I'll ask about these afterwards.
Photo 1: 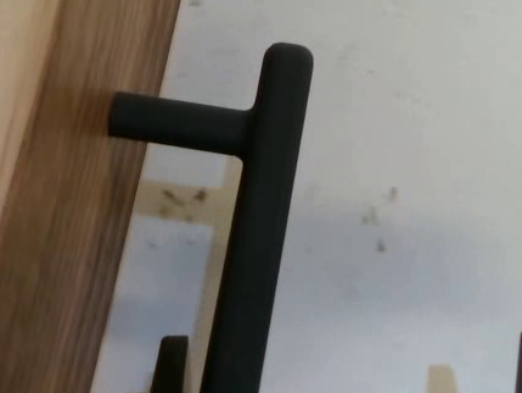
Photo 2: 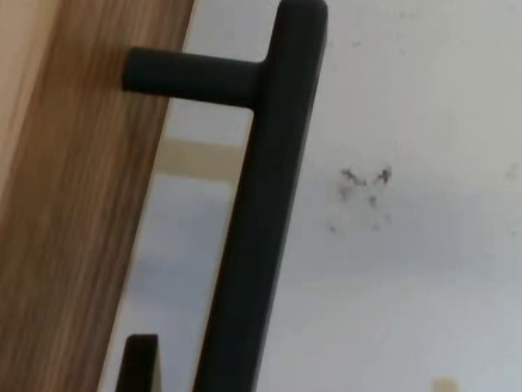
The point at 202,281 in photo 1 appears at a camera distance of 27 cm.
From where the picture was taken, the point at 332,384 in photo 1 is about 25 cm away.
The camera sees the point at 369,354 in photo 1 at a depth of 25 cm.
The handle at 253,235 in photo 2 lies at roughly 22 cm from the camera.
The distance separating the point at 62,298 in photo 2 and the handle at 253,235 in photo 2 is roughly 6 cm.
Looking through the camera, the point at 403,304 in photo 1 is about 26 cm away.
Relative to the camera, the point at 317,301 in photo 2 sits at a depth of 29 cm.
